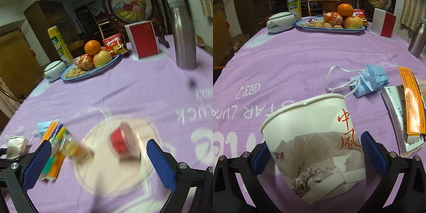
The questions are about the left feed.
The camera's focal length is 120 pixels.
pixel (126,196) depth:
12 cm
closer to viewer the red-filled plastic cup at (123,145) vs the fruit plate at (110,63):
the red-filled plastic cup
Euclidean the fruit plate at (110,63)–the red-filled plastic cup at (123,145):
36 cm
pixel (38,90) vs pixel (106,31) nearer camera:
pixel (38,90)
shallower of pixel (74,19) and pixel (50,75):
pixel (50,75)
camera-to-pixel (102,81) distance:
38 cm
